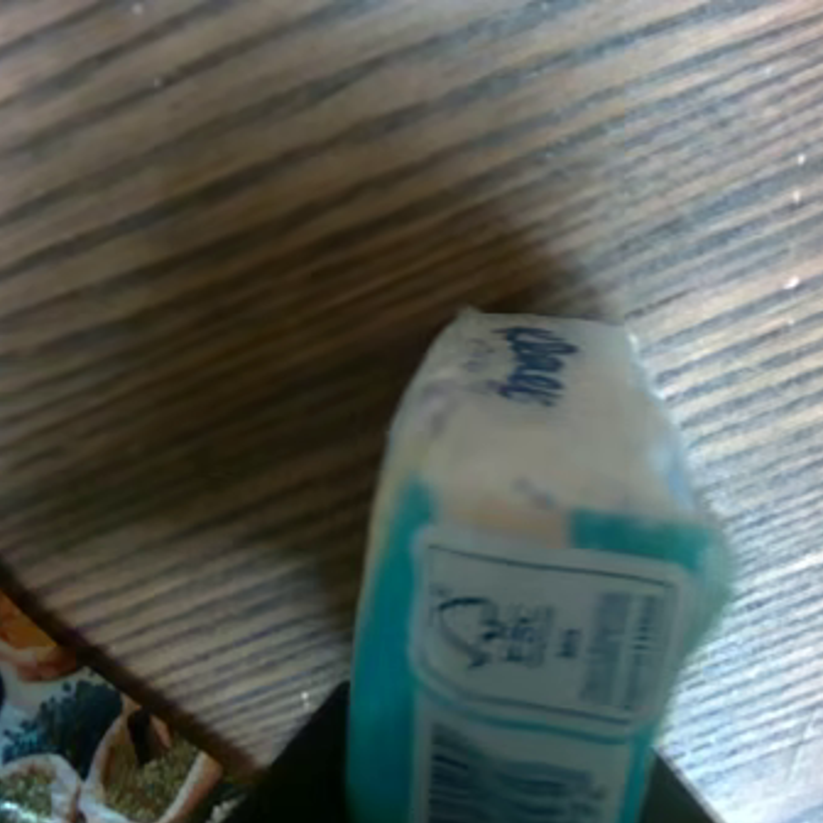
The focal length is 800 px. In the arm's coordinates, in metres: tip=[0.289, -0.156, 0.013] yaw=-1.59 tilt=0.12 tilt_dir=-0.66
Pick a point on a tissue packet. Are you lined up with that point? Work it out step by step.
Tissue packet: at (547, 564)
Going straight down, the gripper lands at: (454, 620)
Gap right in the picture ≈ 0.004 m
Gap up in the picture ≈ 0.037 m
Picture right, in the arm's axes = (cos(yaw), sin(yaw)) = (cos(-1.59), sin(-1.59)) = (-0.019, -1.000)
Picture up, in the arm's axes = (-sin(yaw), cos(yaw)) = (1.000, -0.019)
Move = gap right × picture right + gap up × picture up = 0.004 × (-0.019, -1.000) + 0.037 × (1.000, -0.019) = (0.037, -0.005) m
New position = tip + move = (0.289, -0.156) + (0.037, -0.005) = (0.326, -0.161) m
Distance to move = √(0.037² + (-0.005)²) = 0.037 m
Lined up (within 0.02 m)? 0.037 ≥ 0.02, so no
